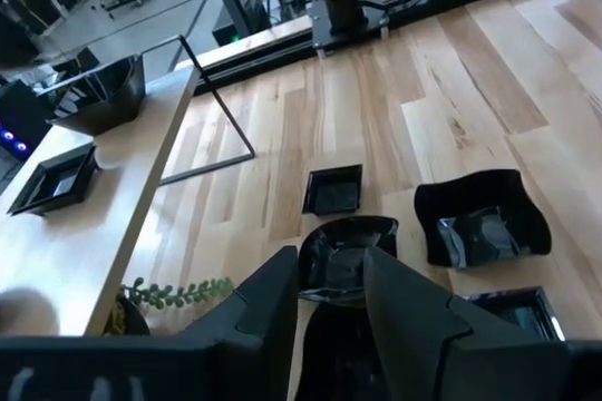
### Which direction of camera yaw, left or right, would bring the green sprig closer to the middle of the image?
Left.

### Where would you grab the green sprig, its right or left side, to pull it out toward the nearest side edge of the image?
Left.

